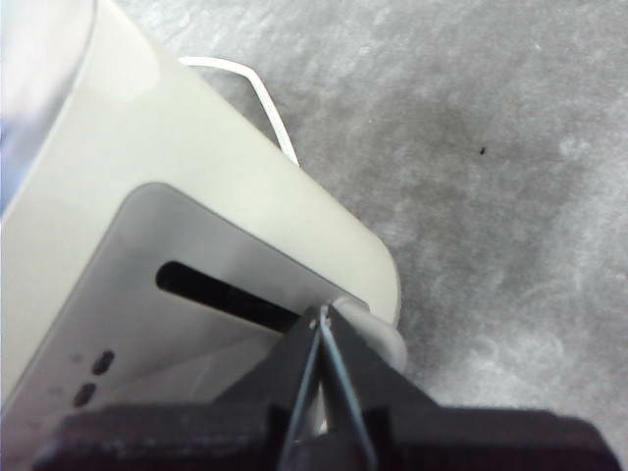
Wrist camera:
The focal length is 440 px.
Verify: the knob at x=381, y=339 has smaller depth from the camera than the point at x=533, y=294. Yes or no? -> Yes.
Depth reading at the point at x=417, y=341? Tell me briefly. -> It's roughly 0.195m from the lens.
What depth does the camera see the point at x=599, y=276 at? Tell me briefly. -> 0.169m, roughly.
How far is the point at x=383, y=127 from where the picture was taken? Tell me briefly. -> I'd estimate 0.249m.
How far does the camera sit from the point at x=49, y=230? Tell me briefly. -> About 0.076m from the camera.
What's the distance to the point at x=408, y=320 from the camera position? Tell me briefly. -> It's about 0.201m away.
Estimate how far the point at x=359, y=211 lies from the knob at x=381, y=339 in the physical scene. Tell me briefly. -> Close to 0.101m.
